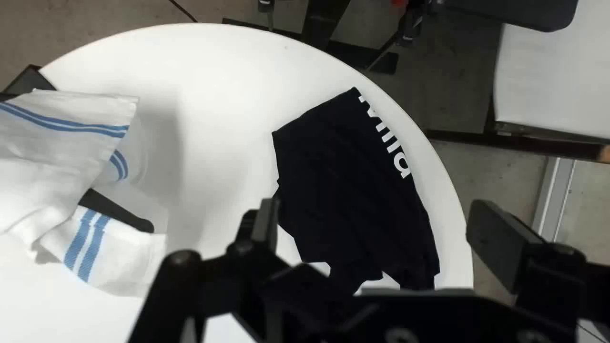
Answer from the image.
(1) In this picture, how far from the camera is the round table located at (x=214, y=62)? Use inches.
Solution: 22.1 in.
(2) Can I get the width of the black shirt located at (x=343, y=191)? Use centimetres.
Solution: 23.3 cm.
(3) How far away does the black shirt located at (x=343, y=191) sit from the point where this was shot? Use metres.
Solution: 0.581 m.
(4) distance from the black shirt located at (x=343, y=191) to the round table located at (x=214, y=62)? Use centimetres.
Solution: 29.5 cm.
